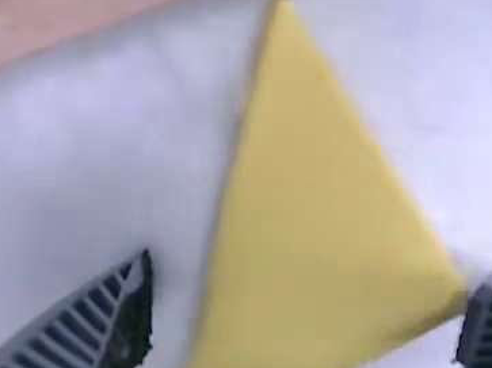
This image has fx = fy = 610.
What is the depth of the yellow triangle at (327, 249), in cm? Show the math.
Physical span: about 4.7 cm
Edges: (219, 225), (463, 279)
Span in the image = sqrt((463 - 219)^2 + (279 - 225)^2) = 250 px
Distance = focal length * physical span / span in the image = 610 * 4.7 / 250 = 11.5 cm
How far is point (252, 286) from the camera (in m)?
0.117
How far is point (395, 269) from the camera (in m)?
0.114
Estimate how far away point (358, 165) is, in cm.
10.5
